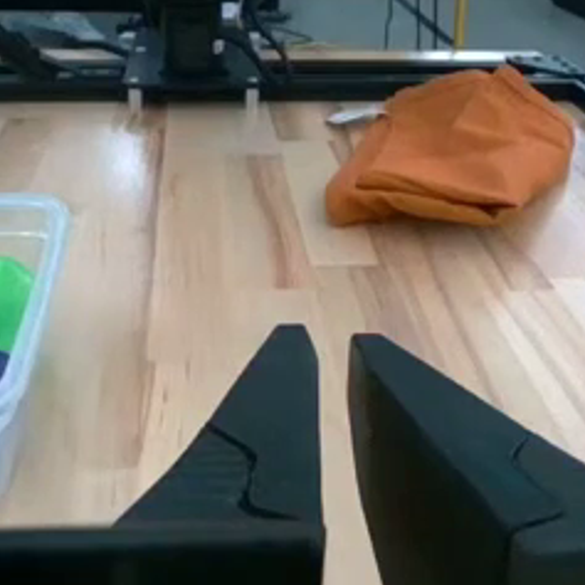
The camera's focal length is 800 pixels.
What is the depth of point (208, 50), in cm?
74.5
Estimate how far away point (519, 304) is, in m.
0.449
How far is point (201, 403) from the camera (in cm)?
36.9
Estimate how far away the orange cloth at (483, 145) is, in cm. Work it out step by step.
Physical size ≈ 16.3 cm
Opposite edges: (359, 145), (571, 145)
Apparent size = 571 − 359 = 212 px
Depth = focal length × physical size / apparent size = 800 × 16.3 / 212 = 61.5 cm
